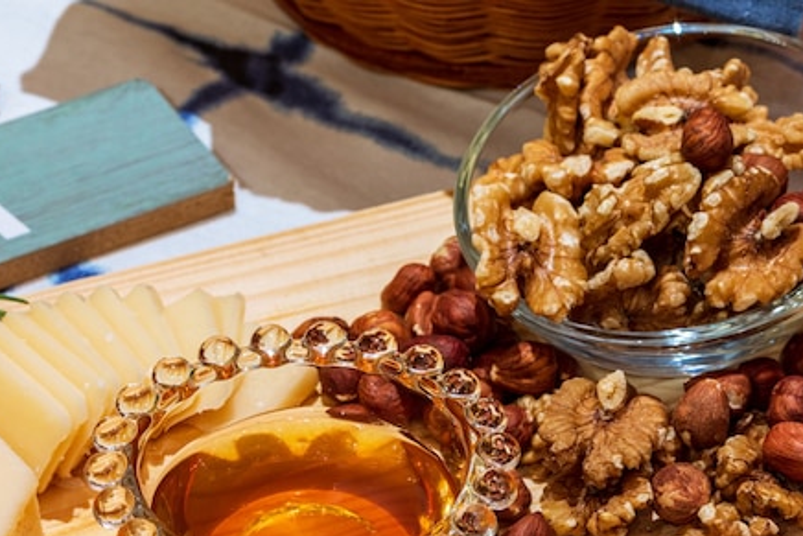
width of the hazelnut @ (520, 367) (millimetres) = 14
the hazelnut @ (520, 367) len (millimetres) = 22
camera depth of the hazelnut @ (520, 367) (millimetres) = 682
